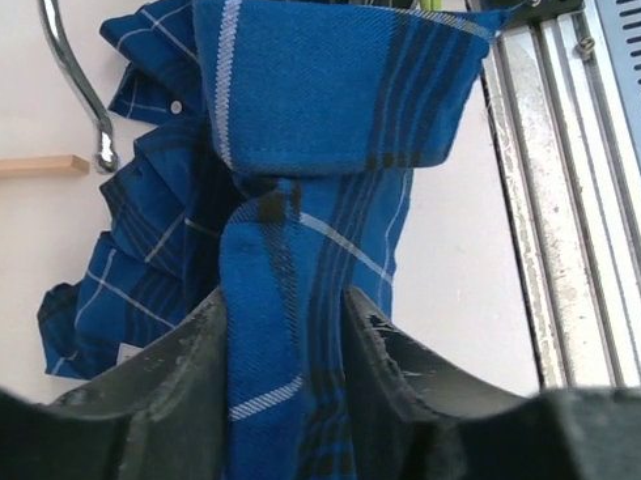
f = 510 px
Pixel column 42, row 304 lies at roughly 0.43 m from the camera.
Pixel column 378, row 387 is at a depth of 0.08 m.
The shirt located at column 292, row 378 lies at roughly 0.13 m from the camera.
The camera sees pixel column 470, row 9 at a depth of 0.42 m.
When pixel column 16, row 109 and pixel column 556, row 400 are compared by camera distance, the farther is pixel column 16, row 109.
